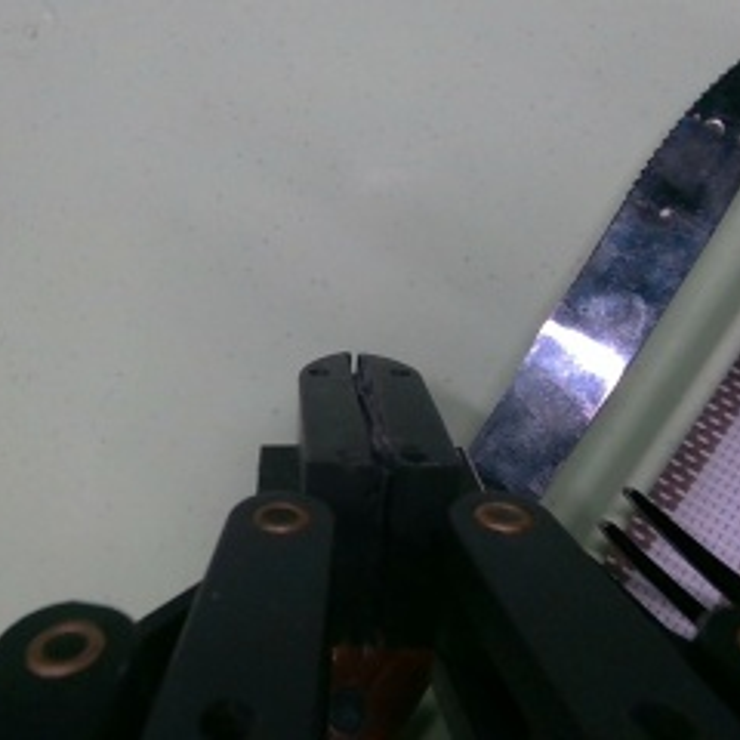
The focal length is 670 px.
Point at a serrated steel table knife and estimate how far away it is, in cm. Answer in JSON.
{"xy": [630, 291], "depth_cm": 10.8}
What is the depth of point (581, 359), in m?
0.105
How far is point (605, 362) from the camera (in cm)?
10.4
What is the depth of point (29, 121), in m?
0.156
